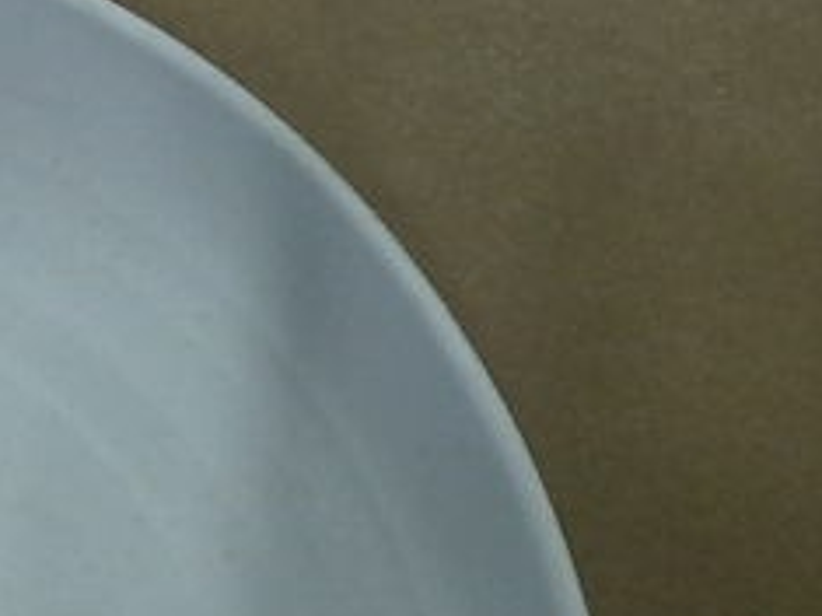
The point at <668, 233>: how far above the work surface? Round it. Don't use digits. zero centimetres
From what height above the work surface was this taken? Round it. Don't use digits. nineteen centimetres
